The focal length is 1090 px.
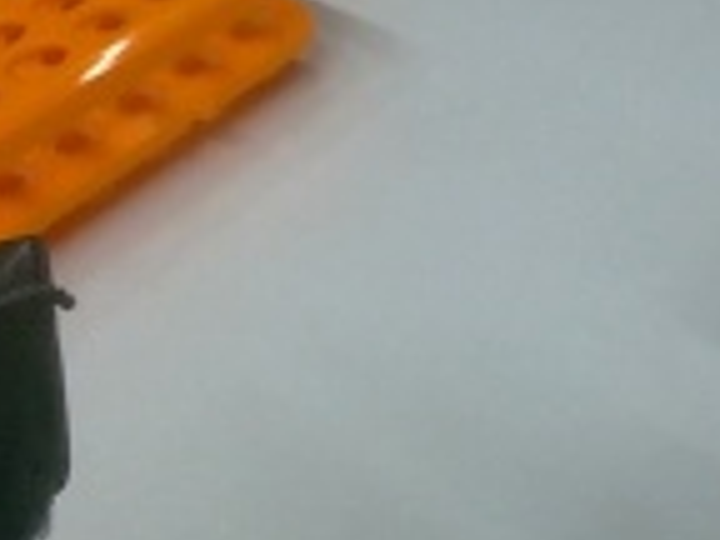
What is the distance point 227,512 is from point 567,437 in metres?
0.078

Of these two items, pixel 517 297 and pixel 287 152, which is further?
pixel 287 152

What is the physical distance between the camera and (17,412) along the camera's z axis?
81 mm

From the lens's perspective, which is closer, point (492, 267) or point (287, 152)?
point (492, 267)

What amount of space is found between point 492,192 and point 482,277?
0.107 feet

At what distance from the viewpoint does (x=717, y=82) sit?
0.320 m

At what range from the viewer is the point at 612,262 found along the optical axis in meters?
0.278

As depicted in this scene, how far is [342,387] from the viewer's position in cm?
26.7

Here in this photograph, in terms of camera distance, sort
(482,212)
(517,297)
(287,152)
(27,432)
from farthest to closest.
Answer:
(287,152) > (482,212) > (517,297) > (27,432)

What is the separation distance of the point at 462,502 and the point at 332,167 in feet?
0.404

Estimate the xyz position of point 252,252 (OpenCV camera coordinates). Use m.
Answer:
(-0.029, -0.005, 0.307)

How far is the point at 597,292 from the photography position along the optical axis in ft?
0.893

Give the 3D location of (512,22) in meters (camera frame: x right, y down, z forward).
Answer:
(0.052, -0.084, 0.362)

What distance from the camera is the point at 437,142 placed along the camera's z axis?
0.324m

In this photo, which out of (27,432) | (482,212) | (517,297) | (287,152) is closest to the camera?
(27,432)

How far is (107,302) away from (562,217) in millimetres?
126

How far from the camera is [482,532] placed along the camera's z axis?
0.233 m

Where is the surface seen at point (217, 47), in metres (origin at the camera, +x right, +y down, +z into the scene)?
(-0.043, -0.069, 0.341)

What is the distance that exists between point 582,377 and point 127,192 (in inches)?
6.05

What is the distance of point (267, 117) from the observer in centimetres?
34.9

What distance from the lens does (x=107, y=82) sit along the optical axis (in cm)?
30.3

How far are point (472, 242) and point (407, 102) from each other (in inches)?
2.68
